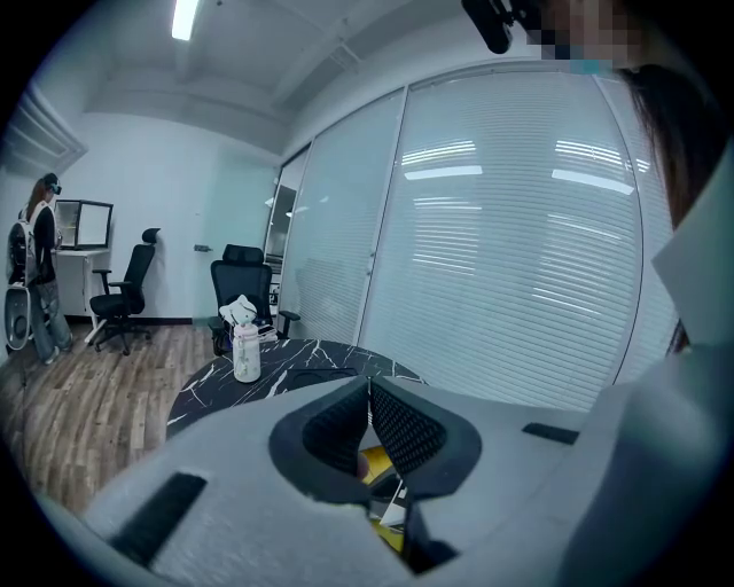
| Euclidean distance point (x=513, y=304) to point (x=220, y=217) (m) | 2.9 |
| farther object (point (x=523, y=239) | point (x=276, y=206)) | point (x=276, y=206) |
| depth at point (x=274, y=171) (m) | 2.1 |
| farther one between point (x=513, y=304) and point (x=444, y=189) | point (x=444, y=189) |
| point (x=220, y=217) depth from viewpoint (m) | 1.7 |
| point (x=313, y=274) camera range (m) | 1.2 |
